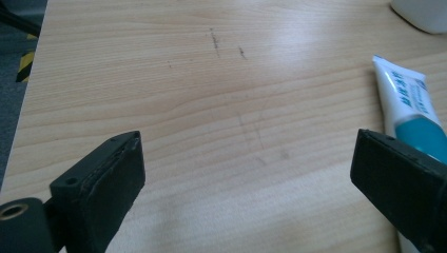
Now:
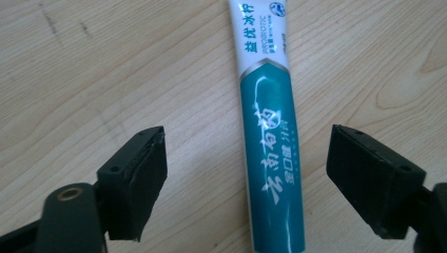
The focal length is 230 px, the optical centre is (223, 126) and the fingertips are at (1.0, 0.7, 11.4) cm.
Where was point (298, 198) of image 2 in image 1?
out of view
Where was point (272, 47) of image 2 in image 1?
[424, 109]
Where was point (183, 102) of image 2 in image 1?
[322, 132]
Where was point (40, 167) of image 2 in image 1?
[166, 141]
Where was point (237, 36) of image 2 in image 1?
[389, 91]
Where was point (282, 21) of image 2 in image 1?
[427, 94]
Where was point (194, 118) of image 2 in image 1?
[332, 149]
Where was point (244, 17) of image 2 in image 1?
[395, 79]
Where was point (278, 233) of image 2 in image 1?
out of view
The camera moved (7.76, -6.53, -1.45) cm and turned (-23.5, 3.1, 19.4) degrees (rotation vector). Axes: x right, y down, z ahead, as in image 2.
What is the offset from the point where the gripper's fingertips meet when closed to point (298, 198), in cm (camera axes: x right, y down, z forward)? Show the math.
In image 1: out of view, so can't triangulate
Depth by eye ≈ 13.1 cm
Right of the camera = (x − centre x) × depth ÷ focal length = (298 − 223) × 13.1 ÷ 230 = 4.3 cm
Down from the camera = (y − centre y) × depth ÷ focal length = (198 − 126) × 13.1 ÷ 230 = 4.1 cm
From the fingertips = (right, down, depth) − fingertips = (4.3, 4.1, 13.1) − (1.0, 0.7, 11.4) = (3.3, 3.4, 1.7) cm
If I closed now, would that point be between the fingertips? no
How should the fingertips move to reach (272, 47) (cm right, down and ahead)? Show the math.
In image 1: (424, 109)
Lens distortion: small
Without the rotation = (424, 109) rotated by (23.5, -3.1, -19.4) degrees = (403, -68)
Parallax in x = 403 − 272 = 131 px
Pixels from centre = 403 − 223 = 180 px
Depth = (focal length × move right − pixels from centre × move ahead) ÷ parallax = (230 × 7.76 − 180 × (-1.45)) ÷ 131 = (1784.8 − (-261)) ÷ 131 = 2045.8 ÷ 131 = 15.6 cm
Right of the camera = (x − centre x) × depth ÷ focal length = (272 − 223) × 15.6 ÷ 230 = 3.3 cm
Down from the camera = (y − centre y) × depth ÷ focal length = (47 − 126) × 15.6 ÷ 230 = -5.4 cm
From the fingertips = (right, down, depth) − fingertips = (3.3, -5.4, 15.6) − (1.0, 0.7, 11.4) = (2.3, -6.1, 4.2) cm
If I closed now, would that point be between the fingertips? no
